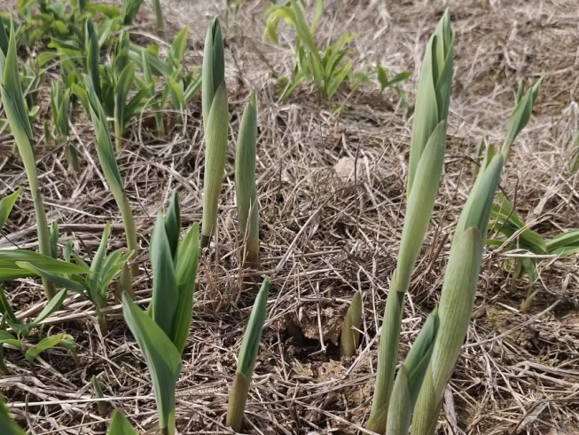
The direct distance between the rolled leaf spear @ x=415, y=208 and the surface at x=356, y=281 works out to 16.7 cm.
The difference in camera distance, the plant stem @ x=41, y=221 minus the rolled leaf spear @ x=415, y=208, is 10.4 cm.
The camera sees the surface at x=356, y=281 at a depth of 50.2 cm.
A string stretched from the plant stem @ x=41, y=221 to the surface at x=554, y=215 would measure 37.4 cm.
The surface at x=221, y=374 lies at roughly 43.2 cm from the camera.
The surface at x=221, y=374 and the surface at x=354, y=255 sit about 14.4 cm from each other.
